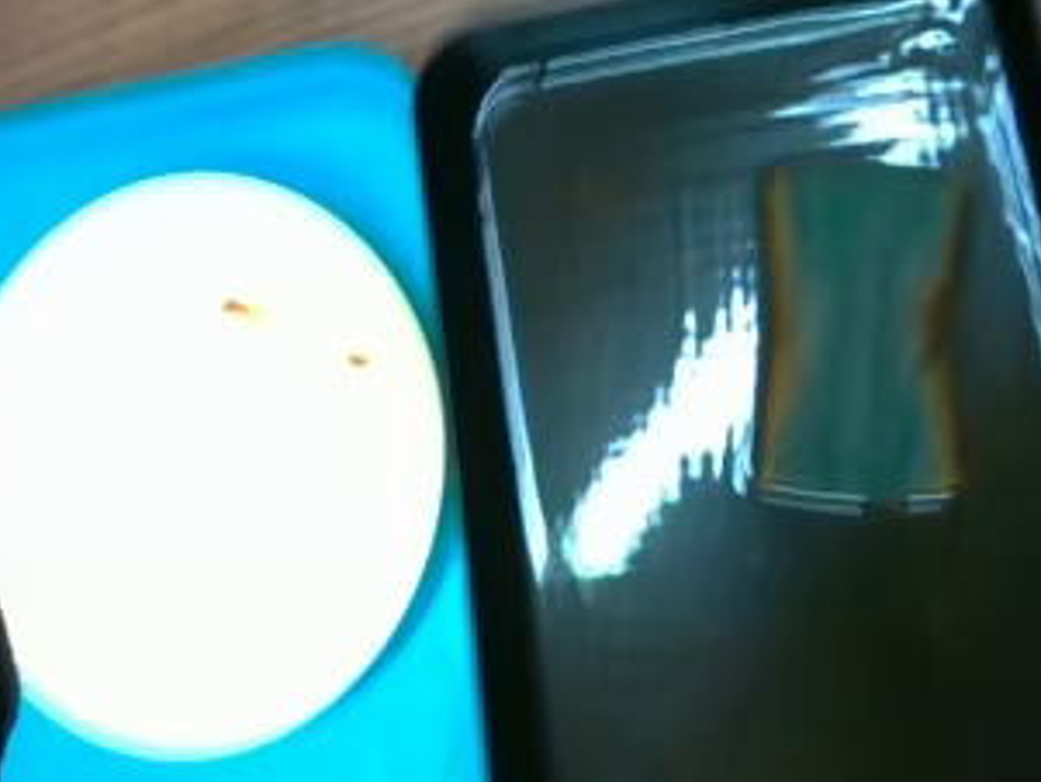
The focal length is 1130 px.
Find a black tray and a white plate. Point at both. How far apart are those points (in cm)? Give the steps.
Black tray: at (779, 669), depth ≈ 33.2 cm
White plate: at (195, 430), depth ≈ 39.2 cm
Offset across the image ≈ 20.1 cm
Depth offset = 39.2 − 33.2 = 6.0 cm
Total distance = √(offset across the image² + depth offset²) = √(20.1² + 6.0²) = 21.0 cm
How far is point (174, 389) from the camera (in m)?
0.396
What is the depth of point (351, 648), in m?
0.357
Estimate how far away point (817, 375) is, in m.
0.340
